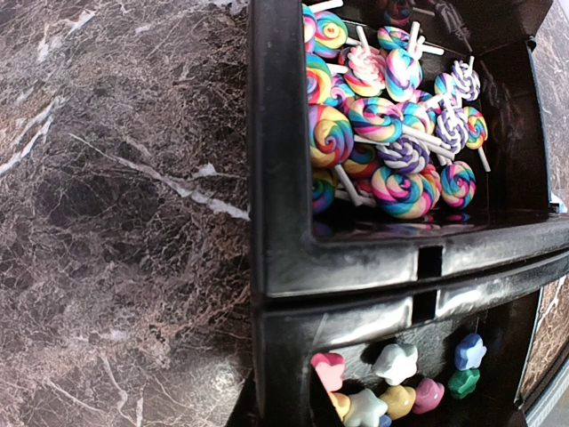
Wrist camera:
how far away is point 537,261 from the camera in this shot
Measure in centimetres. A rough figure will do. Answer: Maybe 8 centimetres.
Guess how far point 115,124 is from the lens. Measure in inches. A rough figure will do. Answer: Point 115,124 sits about 5 inches away.
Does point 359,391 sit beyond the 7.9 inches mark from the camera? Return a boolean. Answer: False
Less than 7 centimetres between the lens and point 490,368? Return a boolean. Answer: False
